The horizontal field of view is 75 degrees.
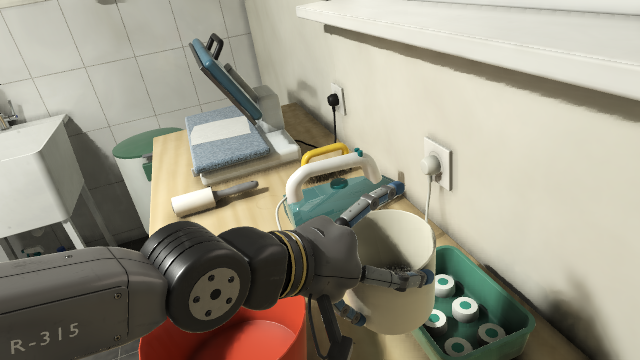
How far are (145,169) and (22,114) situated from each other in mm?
788

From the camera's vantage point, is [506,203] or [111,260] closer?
[111,260]

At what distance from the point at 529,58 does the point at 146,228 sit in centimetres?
217.0

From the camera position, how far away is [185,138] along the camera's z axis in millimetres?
1590

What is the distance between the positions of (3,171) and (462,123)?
183.3cm

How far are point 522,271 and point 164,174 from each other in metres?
1.060

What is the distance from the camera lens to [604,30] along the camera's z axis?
1.376ft

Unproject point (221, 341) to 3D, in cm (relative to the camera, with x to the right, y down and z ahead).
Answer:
(-16.1, 26.4, 68.3)

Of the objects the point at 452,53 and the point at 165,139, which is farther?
the point at 165,139

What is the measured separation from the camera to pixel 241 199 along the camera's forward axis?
110.1 cm

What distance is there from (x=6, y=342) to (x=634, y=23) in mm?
580

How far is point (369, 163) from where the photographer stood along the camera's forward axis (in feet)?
3.015

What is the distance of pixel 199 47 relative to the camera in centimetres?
127.3

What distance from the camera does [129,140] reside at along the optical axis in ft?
7.105

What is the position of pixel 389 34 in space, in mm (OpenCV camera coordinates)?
(112, -235, 676)

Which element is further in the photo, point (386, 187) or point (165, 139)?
point (165, 139)

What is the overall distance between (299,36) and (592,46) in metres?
1.195

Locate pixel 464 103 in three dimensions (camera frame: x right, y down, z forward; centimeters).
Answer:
(23.2, -12.3, 67.3)

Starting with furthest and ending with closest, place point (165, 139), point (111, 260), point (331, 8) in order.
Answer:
1. point (165, 139)
2. point (331, 8)
3. point (111, 260)

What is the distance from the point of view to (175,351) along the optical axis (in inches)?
25.00

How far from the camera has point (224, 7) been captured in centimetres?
227.4

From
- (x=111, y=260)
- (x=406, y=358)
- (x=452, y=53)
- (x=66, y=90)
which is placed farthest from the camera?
(x=66, y=90)

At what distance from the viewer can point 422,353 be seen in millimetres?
610
